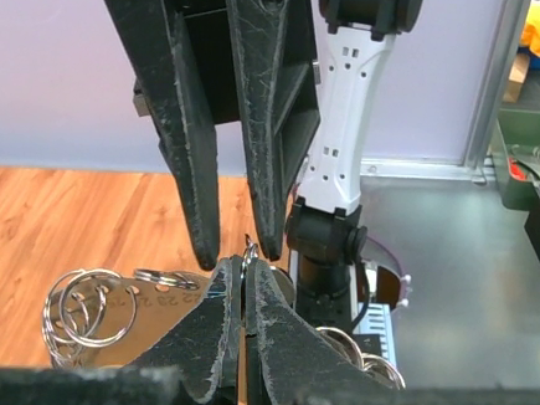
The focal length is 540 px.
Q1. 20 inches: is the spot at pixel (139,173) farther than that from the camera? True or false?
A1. True

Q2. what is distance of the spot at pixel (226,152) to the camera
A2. About 936 millimetres

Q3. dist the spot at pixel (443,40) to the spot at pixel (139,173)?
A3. About 531 millimetres

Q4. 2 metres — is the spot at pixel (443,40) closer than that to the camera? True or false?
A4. True

